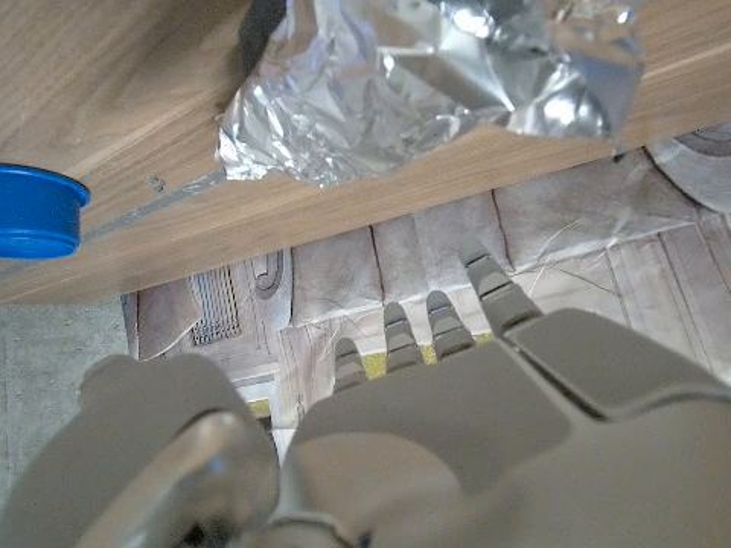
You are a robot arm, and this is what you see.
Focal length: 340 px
Tell me the distance between the camera and point (590, 175). No need to be exact. About 42 cm.
Tell me the distance between the camera and point (99, 99). No need to be exact. About 19 cm.
Tell me the distance between the camera and point (661, 184). No need to be exact. About 39 cm.
Tell me the distance between the camera and point (79, 46). No need to be exact. About 16 cm.
Tell me the distance between the camera and point (418, 177). No need to be exact. About 38 cm.
